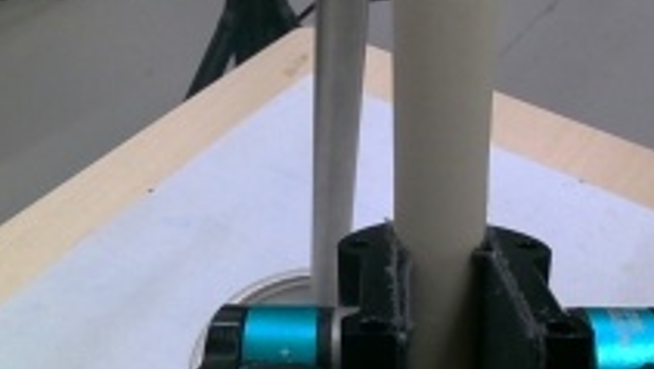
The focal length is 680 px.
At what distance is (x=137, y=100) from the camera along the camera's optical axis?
5.562ft

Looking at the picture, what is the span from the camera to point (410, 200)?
0.313 ft

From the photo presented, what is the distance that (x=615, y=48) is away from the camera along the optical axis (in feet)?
6.741

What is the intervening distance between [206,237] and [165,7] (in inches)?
68.08

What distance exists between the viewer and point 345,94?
25.0cm

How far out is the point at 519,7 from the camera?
2222 millimetres

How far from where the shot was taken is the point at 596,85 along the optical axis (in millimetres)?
1892

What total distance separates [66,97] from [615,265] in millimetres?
1517

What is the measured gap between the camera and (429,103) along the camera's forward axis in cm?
9.0

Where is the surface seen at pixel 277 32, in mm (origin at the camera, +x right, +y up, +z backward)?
(-95, 296, -1371)

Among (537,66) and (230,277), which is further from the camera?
(537,66)

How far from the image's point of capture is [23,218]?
1.575ft

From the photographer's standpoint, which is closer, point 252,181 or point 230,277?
point 230,277

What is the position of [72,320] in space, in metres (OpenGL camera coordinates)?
(-0.148, -0.080, -0.398)

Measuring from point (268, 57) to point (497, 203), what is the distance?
0.929 feet

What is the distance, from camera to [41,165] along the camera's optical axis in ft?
4.926

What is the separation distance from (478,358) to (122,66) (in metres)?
1.826

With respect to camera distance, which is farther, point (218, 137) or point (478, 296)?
point (218, 137)

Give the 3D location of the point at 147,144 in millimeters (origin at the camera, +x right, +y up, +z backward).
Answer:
(-142, 31, -551)

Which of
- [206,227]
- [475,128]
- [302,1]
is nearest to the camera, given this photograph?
[475,128]

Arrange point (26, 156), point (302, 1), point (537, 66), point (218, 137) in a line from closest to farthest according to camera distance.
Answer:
point (218, 137) → point (26, 156) → point (537, 66) → point (302, 1)

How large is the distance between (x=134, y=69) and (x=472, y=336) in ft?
5.938

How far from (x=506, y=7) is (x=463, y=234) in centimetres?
227.5
